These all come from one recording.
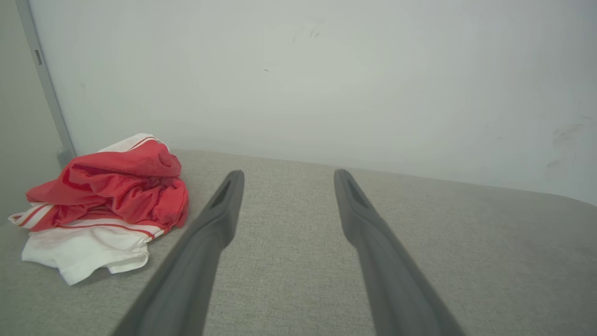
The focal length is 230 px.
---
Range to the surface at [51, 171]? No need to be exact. The surface at [51, 171] sits about 654 mm away.
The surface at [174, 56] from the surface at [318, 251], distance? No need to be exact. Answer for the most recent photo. 581 mm
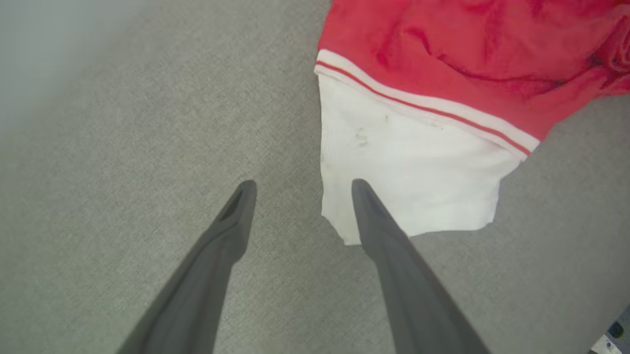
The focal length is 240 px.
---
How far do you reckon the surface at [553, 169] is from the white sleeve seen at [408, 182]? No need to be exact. That's roughly 118 mm.
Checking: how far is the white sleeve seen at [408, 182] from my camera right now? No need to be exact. The camera is 165 mm from the white sleeve seen at [408, 182].
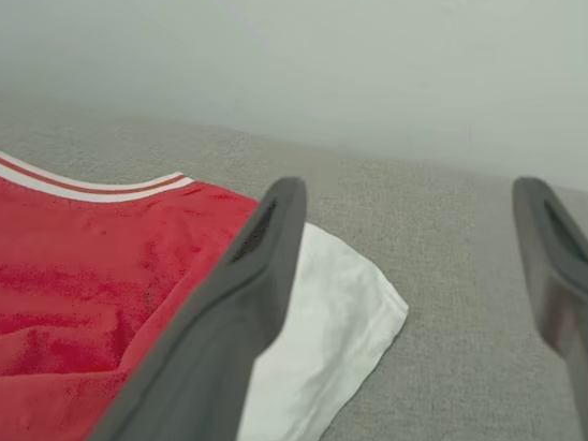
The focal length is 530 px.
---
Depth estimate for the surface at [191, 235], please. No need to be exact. The depth is 336 mm.
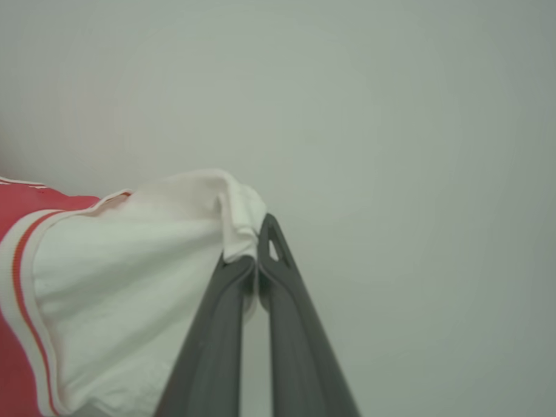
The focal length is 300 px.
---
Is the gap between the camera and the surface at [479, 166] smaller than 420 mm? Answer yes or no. yes
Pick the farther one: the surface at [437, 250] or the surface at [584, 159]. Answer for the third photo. The surface at [584, 159] sits farther back.
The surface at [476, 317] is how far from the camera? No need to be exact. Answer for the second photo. Looks like 168 mm.
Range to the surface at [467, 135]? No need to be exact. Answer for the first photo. Around 615 mm.
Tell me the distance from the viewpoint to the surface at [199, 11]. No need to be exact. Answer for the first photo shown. That's 521 mm.
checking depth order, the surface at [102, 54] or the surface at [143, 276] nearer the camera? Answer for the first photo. The surface at [143, 276] is in front.
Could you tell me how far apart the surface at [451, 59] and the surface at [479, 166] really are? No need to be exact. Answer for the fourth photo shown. It's about 102 mm.
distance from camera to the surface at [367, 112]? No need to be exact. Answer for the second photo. Somewhere near 165 mm.
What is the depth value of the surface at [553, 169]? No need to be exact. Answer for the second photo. Maybe 175 mm.
